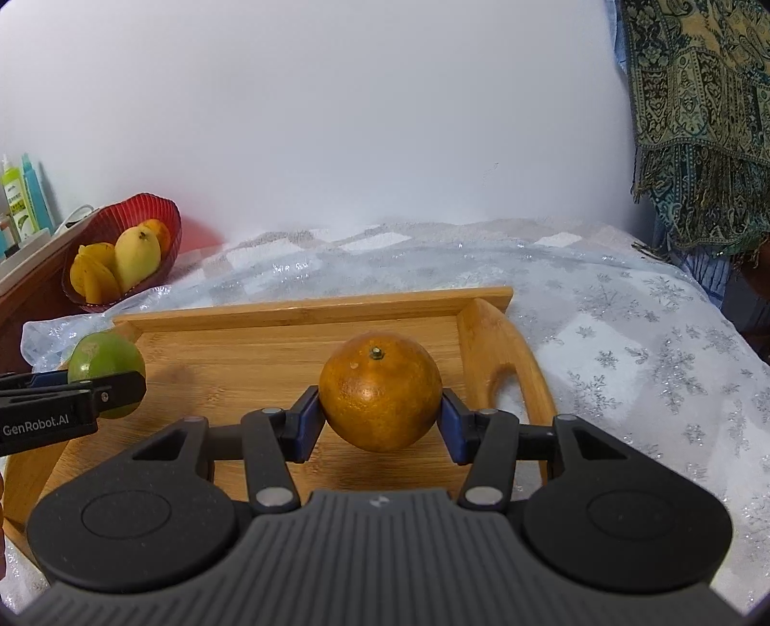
To grasp the small orange fruit at pixel [380, 383], what opening width is needed?
4.5 cm
distance camera the wooden tray
25.5 cm
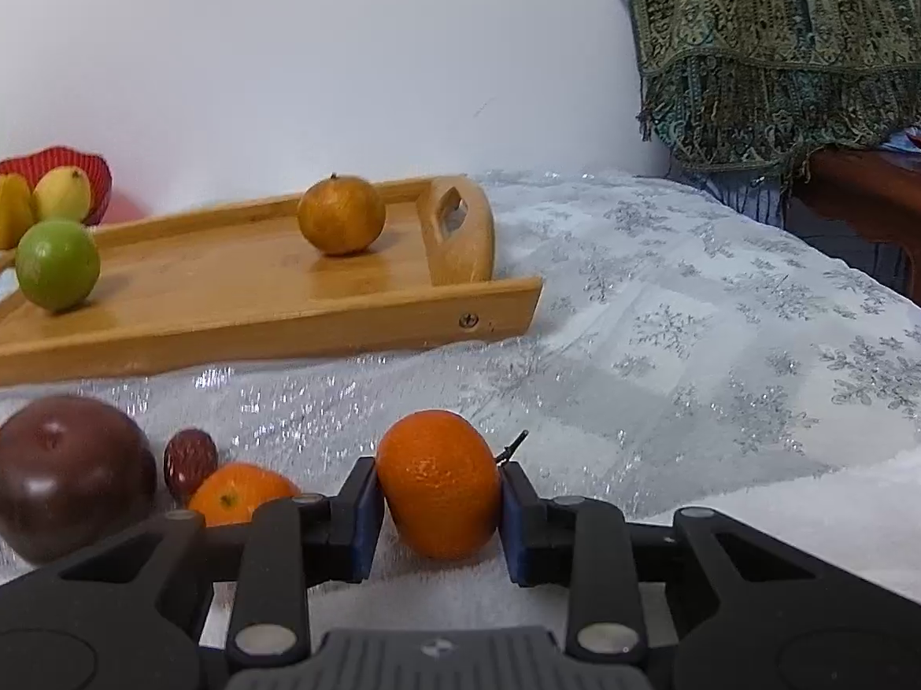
distance camera the small orange fruit at pixel [435, 466]
12.3 cm
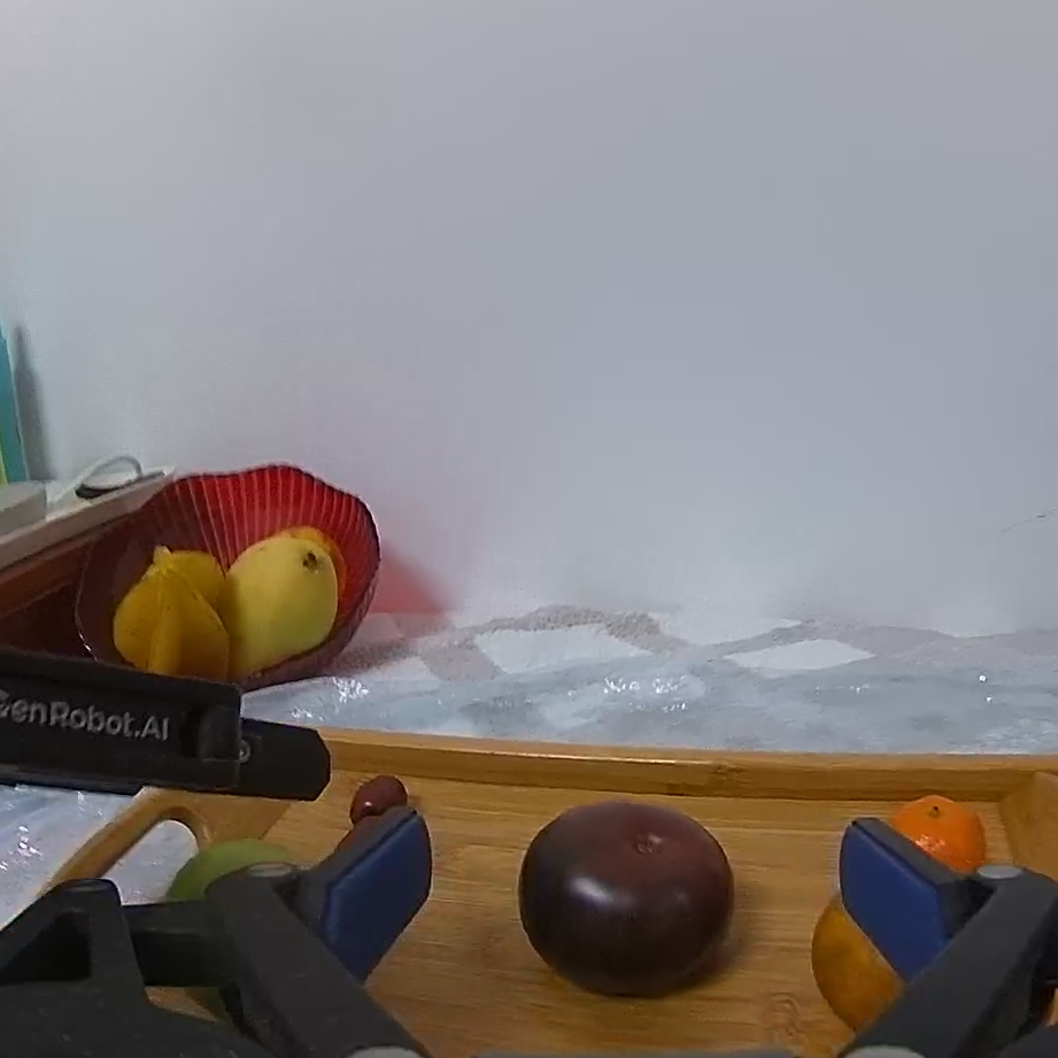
distance camera the dark purple fruit at pixel [625, 888]
23.6 cm
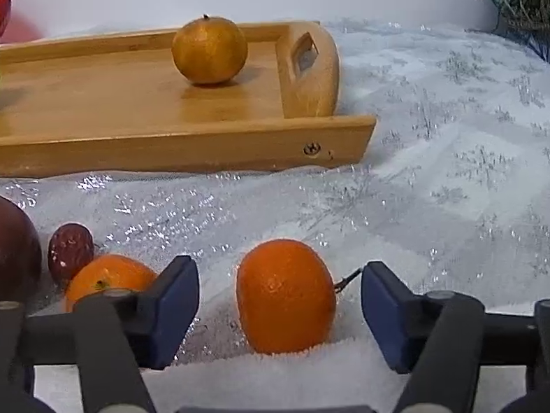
distance camera the tangerine at pixel [110, 269]
16.9 cm
